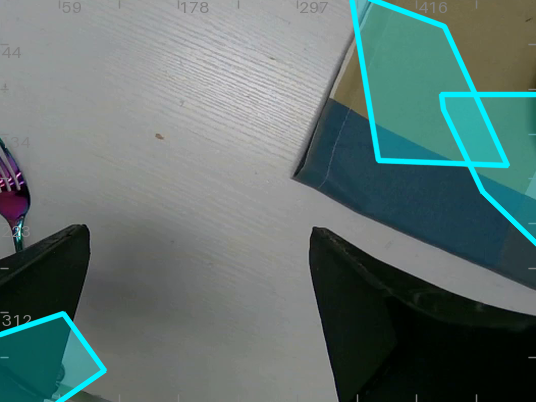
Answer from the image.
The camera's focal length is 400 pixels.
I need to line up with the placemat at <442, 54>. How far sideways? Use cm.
Seen from the wrist camera, the placemat at <442, 54> is offset from the fingertips by 18.1 cm to the right.
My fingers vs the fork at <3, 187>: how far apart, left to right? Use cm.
The lateral shift required before the jaws line up with the fork at <3, 187> is 14.7 cm to the left.
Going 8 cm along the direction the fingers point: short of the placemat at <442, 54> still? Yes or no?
yes
